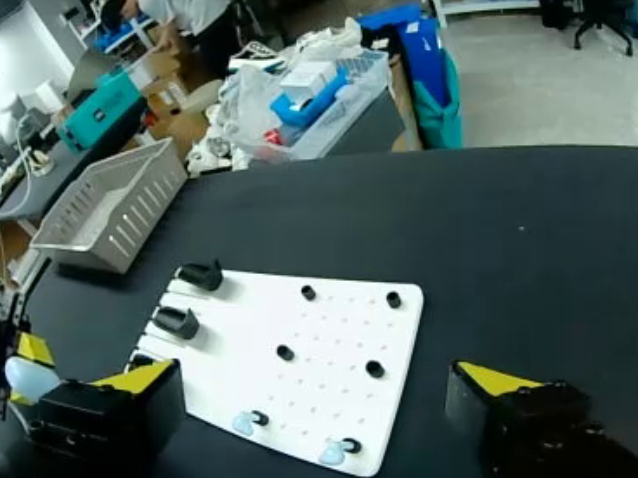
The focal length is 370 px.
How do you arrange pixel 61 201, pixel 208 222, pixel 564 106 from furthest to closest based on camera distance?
pixel 564 106, pixel 61 201, pixel 208 222

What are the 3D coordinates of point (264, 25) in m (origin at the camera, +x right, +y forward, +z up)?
(-0.577, 3.372, 2.271)

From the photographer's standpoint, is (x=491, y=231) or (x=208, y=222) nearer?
(x=491, y=231)

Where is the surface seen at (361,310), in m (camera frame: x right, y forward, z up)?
(0.036, 0.302, -0.061)

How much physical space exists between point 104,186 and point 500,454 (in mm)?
896

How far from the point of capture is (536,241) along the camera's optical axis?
280 mm

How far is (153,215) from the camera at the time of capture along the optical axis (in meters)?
0.552

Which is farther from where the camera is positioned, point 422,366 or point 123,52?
point 123,52

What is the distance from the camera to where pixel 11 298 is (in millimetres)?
271

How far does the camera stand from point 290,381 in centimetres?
28.3

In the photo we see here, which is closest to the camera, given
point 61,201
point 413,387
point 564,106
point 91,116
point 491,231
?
point 413,387

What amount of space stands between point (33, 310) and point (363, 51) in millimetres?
921

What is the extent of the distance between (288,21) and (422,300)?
4725mm

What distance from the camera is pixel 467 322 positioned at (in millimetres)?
264

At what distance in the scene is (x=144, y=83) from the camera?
2.669m

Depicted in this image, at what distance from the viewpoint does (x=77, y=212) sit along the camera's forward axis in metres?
0.701

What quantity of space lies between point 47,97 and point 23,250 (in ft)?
7.240

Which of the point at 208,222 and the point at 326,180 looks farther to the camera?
the point at 208,222

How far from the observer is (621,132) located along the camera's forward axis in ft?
3.892

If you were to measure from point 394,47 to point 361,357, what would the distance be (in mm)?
1214

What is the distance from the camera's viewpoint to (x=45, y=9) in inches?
122.35

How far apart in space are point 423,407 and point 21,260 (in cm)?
321.2

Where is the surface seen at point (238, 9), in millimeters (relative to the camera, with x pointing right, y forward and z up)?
(-783, 2995, 2238)
